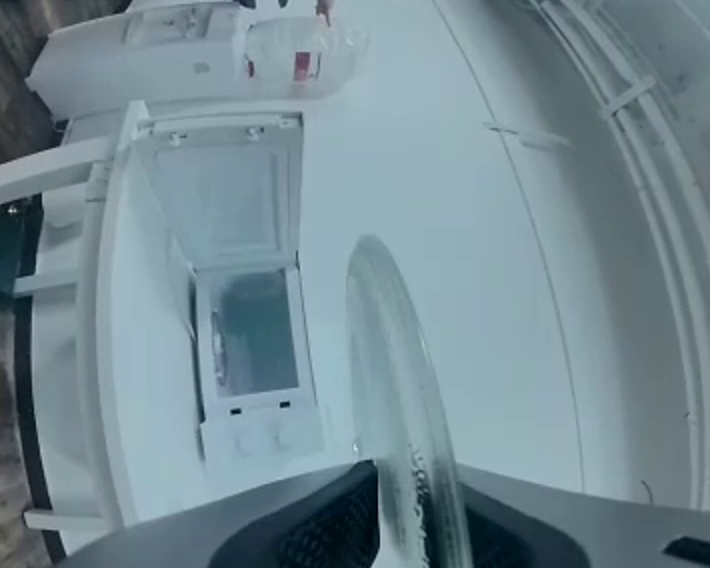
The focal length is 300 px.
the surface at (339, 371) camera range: 0.936 m
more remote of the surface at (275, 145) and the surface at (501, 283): the surface at (501, 283)
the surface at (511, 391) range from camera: 1.063 m
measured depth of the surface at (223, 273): 0.684 m
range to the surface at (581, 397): 1.143 m
